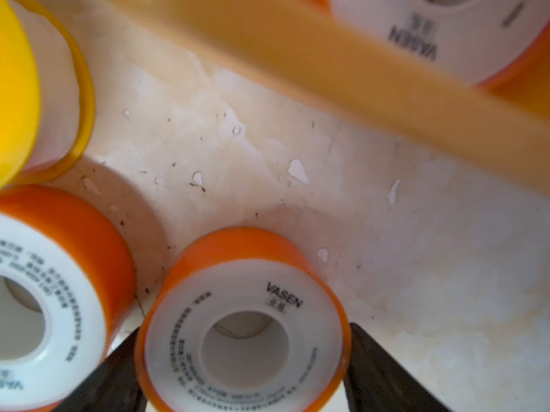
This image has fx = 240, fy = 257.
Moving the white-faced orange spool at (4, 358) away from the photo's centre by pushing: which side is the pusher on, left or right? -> Right
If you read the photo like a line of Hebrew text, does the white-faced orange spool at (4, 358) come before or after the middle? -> After
